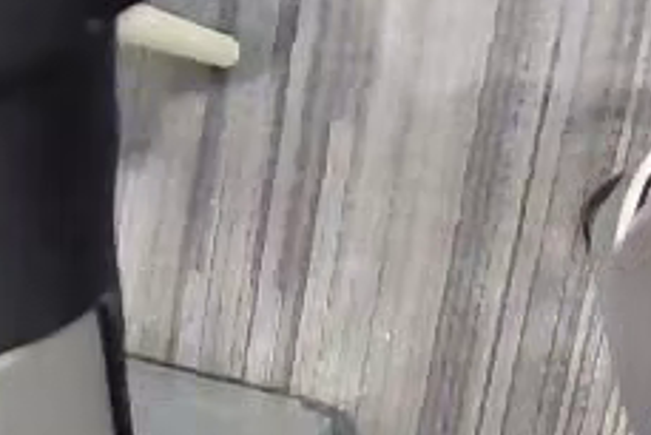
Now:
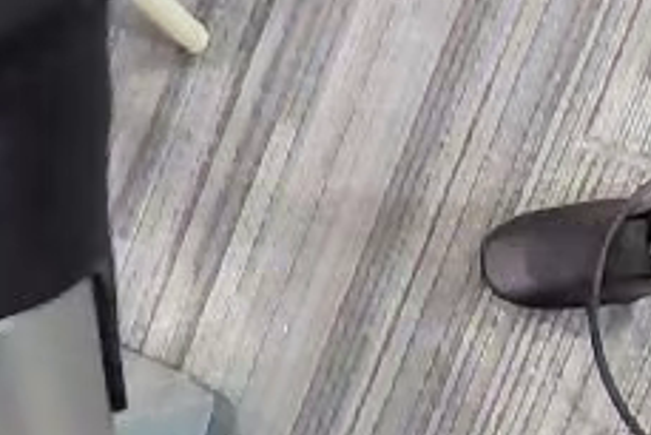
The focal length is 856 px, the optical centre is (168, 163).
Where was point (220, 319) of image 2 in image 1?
[317, 335]
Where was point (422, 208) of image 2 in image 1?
[508, 188]
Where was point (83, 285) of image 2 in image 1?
on the gripper
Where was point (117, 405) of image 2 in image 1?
on the gripper
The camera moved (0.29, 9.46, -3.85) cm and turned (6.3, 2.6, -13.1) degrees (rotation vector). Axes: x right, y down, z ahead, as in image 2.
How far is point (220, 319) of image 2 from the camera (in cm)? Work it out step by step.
Match in image 1: (317, 335)
Lens distortion: small
Without the rotation = (317, 335) rotated by (-6.3, -2.6, 13.1) degrees = (227, 459)
Disparity in y = 459 − 319 = 140 px
Pixels from centre = 459 − 163 = 296 px
Depth = (focal length × move down − pixels from centre × move ahead) ÷ disparity = (856 × 9.46 − 296 × (-3.85)) ÷ 140 = (8097.76 − (-1139.6)) ÷ 140 = 9237.36 ÷ 140 = 66.0 cm
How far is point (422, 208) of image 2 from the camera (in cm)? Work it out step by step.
Match in image 1: (508, 188)
Lens distortion: small
Without the rotation = (508, 188) rotated by (-6.3, -2.6, 13.1) degrees = (443, 353)
Disparity in y = 353 − 208 = 145 px
Pixels from centre = 353 − 163 = 190 px
Depth = (focal length × move down − pixels from centre × move ahead) ÷ disparity = (856 × 9.46 − 190 × (-3.85)) ÷ 145 = (8097.76 − (-731.5)) ÷ 145 = 8829.26 ÷ 145 = 60.9 cm
